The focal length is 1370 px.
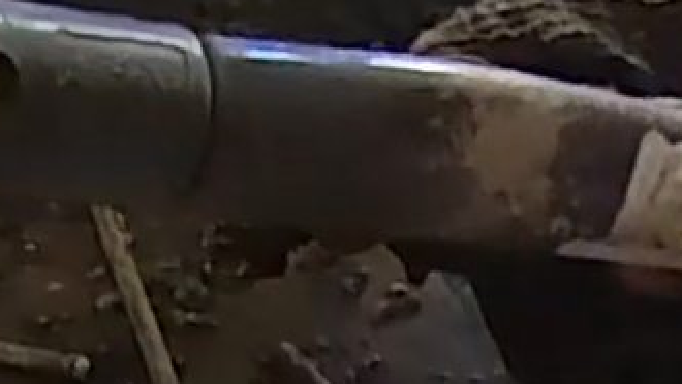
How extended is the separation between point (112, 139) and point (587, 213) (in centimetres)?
6.6

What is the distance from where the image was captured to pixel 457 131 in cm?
18.2

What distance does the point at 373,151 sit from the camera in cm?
18.3

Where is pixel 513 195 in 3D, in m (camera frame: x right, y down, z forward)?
(0.023, 0.000, 0.184)

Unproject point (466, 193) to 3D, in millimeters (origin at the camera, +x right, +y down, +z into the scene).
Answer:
(17, 0, 183)

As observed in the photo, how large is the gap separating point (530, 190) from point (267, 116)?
0.121 ft

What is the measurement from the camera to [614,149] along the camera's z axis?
7.55 inches

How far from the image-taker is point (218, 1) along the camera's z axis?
363 mm

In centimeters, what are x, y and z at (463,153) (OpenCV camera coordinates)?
(1.6, -0.5, 18.2)

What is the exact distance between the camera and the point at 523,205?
185mm

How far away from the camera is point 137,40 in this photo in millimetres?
184

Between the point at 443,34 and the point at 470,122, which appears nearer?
the point at 470,122

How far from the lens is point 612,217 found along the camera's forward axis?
0.192 m

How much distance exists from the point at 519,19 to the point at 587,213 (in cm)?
7.9

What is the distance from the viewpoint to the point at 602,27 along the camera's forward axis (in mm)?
258

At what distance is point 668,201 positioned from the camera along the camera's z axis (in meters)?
0.196
